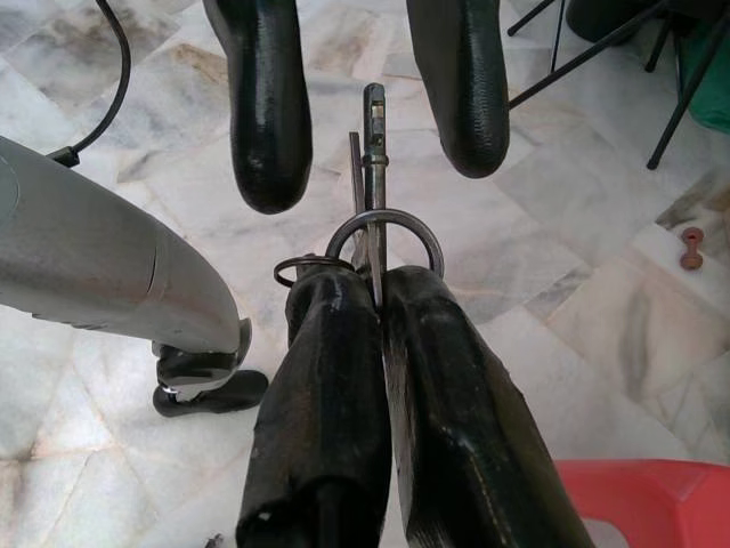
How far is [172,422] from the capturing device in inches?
30.90

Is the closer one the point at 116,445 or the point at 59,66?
the point at 116,445

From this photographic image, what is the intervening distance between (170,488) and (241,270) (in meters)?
0.405

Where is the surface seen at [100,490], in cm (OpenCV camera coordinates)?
(-41.9, 35.1, 72.9)

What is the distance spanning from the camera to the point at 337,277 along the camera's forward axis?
85mm

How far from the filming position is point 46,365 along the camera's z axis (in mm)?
826

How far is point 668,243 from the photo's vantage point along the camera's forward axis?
1.032 metres

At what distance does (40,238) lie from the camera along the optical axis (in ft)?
0.797

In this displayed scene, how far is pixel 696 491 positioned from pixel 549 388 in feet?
1.603

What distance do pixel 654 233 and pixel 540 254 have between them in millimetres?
287

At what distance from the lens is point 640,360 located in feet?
2.953

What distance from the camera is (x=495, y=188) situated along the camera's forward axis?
1.073 metres

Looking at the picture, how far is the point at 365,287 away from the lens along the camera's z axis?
86 mm

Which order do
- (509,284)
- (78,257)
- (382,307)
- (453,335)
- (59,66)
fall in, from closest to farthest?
(453,335), (382,307), (78,257), (509,284), (59,66)

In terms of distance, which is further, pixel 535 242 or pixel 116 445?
pixel 535 242

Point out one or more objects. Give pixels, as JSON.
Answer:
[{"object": "ring", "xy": [397, 215]}]

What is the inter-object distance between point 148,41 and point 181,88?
22.8 centimetres

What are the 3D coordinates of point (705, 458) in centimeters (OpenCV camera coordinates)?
(61.5, 34.1, 82.9)
